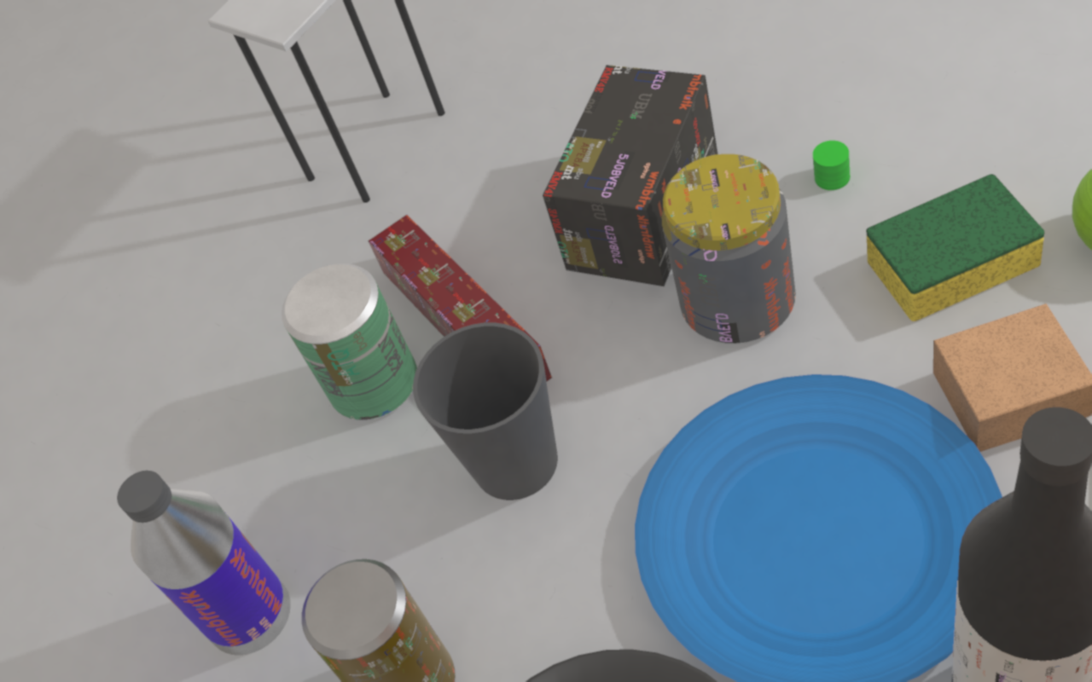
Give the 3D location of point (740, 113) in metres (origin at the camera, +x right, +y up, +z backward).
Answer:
(0.168, 0.196, -1.160)

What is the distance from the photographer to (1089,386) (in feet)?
2.91

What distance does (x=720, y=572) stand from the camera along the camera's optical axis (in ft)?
2.96

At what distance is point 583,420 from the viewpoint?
100.3cm

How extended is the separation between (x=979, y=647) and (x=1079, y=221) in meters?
0.40

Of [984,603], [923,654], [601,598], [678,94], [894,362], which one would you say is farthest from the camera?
[678,94]

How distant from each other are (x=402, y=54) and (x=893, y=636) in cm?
74.6

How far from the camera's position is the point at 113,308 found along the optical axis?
1182 millimetres

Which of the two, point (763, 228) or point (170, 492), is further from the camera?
point (763, 228)

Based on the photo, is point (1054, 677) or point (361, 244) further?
point (361, 244)

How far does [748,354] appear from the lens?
1008mm

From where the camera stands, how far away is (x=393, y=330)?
3.307ft

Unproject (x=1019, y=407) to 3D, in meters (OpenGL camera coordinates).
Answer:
(0.312, -0.044, -0.886)

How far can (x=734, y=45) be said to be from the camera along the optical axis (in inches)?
47.74

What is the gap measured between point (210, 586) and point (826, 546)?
406 mm

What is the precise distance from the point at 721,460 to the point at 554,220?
0.23 meters

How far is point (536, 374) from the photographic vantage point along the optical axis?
938 mm
